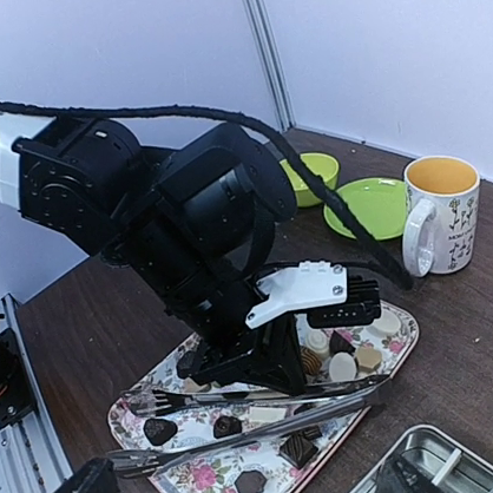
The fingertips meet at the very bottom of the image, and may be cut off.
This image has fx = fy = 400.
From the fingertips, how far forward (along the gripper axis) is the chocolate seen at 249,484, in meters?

0.15 meters or so.

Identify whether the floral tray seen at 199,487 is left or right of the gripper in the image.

Left, judging by the image.

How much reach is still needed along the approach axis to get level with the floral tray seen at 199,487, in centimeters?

16 centimeters more.

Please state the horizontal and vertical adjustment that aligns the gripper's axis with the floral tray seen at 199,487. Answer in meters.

Shift 0.04 meters to the left and 0.24 meters down.

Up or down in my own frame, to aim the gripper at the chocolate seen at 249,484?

In the gripper's own frame, pointing straight at the chocolate seen at 249,484 requires the gripper to move down.

